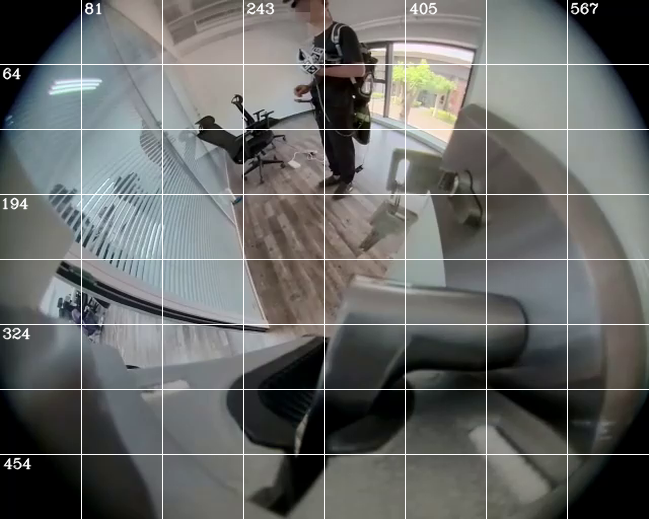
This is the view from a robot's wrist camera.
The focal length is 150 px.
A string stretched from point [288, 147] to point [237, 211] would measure 1.50 m.
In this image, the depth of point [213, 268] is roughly 0.73 m.
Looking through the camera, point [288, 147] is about 2.19 m away.
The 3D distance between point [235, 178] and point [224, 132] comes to 0.72 m.
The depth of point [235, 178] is 1.97 m.
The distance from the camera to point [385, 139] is 2.06 m.
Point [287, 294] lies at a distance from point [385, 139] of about 2.76 m.
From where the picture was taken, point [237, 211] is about 1.60 m away.
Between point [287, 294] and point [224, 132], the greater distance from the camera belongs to point [224, 132].
